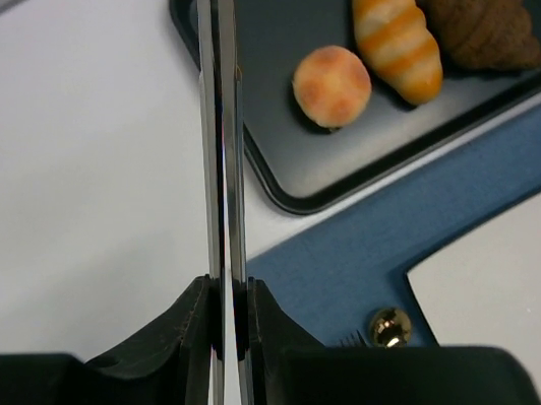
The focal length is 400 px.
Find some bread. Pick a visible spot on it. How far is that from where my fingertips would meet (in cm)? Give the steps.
Where the fingertips would meet: at (229, 287), depth ≈ 14.9 cm
Bread: at (331, 82), depth ≈ 32.2 cm
Ahead = object depth - fingertip depth = 32.2 - 14.9 = 17.3 cm
Right of the fingertips ≈ 7.4 cm
Down from the fingertips ≈ -14.5 cm
Total distance = √(ahead² + right² + down²) = √(17.3² + 7.4² + (-14.5)²) = 23.8 cm
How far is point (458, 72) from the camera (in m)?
0.36
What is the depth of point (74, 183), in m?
0.36
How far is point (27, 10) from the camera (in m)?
0.35
